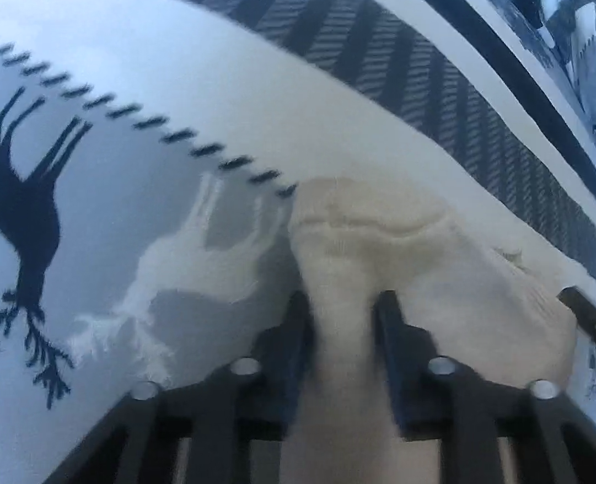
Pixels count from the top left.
Query: In this image, which is closer: the cream knitted garment at [406, 240] or the spot at [559, 98]?
Result: the cream knitted garment at [406, 240]
Query: The bed cover at [141, 53] from the spot at [559, 98], distance in m?
Result: 0.61 m
Query: camera to the spot at [87, 158] distance pls
Measure in m.
Result: 0.11 m
Query: How far is the bed cover at [141, 53] from me, looking through this camera in m?
Result: 0.12 m
